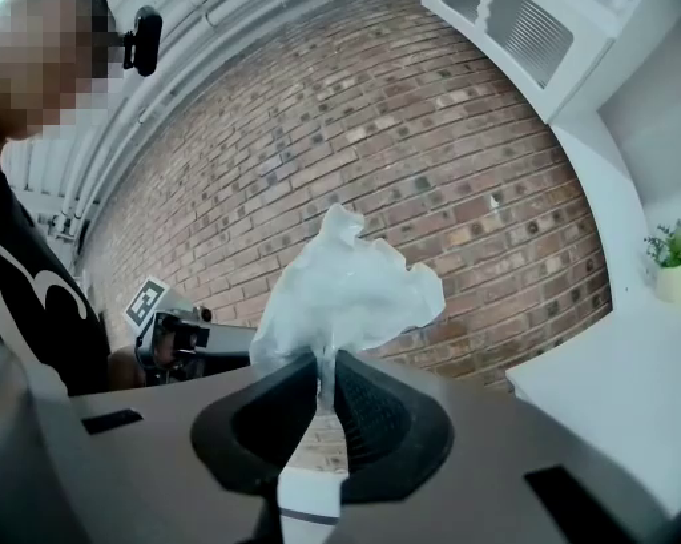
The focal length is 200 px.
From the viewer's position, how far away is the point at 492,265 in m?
0.48

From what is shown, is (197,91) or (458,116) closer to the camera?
(458,116)

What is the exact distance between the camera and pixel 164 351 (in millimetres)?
168

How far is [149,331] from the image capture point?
15.6 centimetres

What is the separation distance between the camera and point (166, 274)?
2.694 feet

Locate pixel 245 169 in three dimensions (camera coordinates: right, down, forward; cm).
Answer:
(-36.7, -39.6, 67.0)

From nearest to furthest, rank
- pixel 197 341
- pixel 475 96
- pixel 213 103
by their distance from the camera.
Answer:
pixel 197 341, pixel 475 96, pixel 213 103

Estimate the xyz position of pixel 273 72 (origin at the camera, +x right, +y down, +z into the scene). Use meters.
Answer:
(-0.292, -0.905, 0.632)

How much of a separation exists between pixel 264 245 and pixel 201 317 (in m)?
0.46

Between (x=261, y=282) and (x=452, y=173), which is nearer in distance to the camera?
(x=452, y=173)

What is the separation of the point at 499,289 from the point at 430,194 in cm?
32.0

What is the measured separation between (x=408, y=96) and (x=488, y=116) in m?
0.26

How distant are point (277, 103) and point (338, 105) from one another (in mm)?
279

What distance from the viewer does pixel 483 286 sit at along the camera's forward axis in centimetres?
48.7

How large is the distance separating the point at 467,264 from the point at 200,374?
1.970 ft

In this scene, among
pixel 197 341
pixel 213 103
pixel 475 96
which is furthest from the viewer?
pixel 213 103

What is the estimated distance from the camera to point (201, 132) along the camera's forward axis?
749mm

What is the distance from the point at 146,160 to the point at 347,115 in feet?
4.79

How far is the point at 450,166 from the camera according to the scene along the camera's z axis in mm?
493

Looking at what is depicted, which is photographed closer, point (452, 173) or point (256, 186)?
point (452, 173)

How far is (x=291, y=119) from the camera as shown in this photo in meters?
0.61

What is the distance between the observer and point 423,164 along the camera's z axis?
513 millimetres

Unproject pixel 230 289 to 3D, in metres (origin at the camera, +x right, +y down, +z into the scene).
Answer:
(-0.414, 0.071, 0.701)
